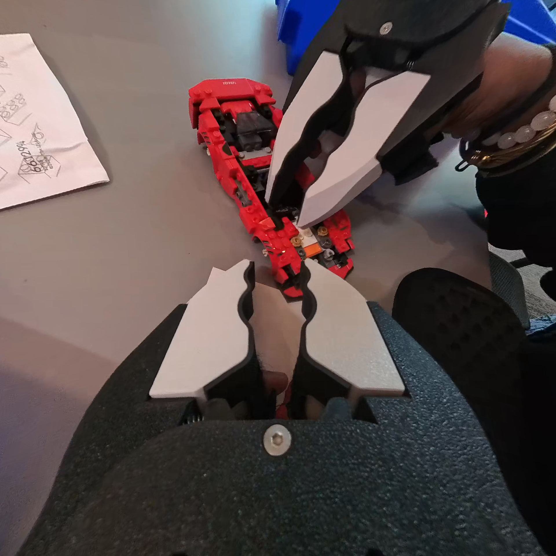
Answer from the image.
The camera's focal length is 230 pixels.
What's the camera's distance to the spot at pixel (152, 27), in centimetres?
Maybe 21.3 centimetres.
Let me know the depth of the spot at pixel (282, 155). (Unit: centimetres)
It's 14.7 centimetres away.
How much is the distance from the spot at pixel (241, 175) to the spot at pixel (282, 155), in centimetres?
About 3.0 centimetres.
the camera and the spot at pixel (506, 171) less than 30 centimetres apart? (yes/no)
yes
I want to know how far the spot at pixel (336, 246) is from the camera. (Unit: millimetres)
Its depth is about 167 millimetres.
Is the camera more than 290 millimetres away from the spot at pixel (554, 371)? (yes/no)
no
